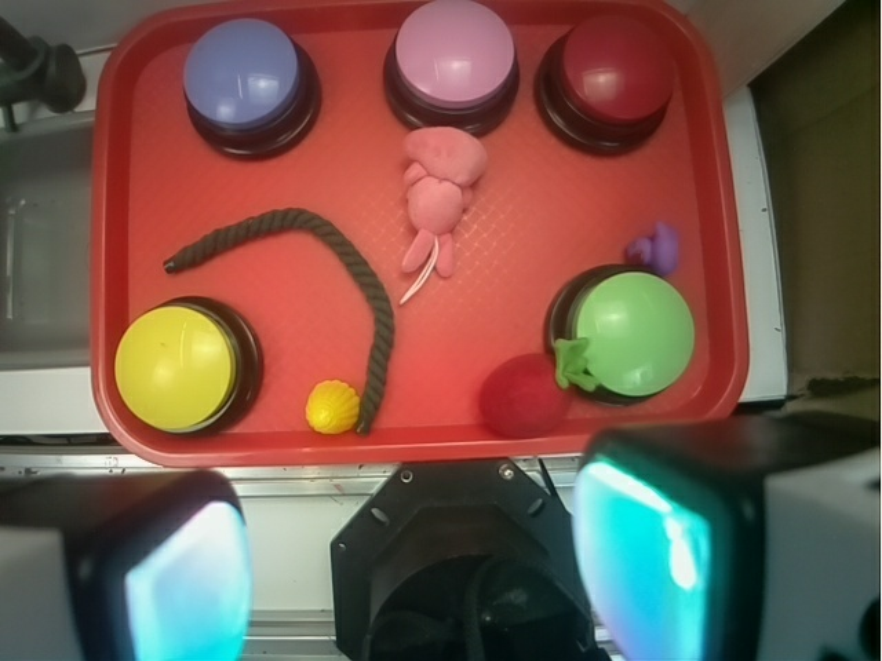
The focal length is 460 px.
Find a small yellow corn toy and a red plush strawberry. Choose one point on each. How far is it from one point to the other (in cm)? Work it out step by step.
Small yellow corn toy: at (332, 405), depth ≈ 25.5 cm
Red plush strawberry: at (527, 394), depth ≈ 24.0 cm
Difference across the image ≈ 10.6 cm
Depth difference = 25.5 - 24.0 = 1.5 cm
Straight-line distance = sqrt(difference across the image^2 + depth difference^2) = sqrt(10.6^2 + 1.5^2) = 10.7 cm
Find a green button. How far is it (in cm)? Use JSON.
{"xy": [631, 332], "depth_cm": 24.9}
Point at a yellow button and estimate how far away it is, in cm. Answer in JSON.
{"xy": [178, 365], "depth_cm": 24.4}
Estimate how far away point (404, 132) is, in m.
0.284
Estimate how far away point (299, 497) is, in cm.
28.1
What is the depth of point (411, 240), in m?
0.281
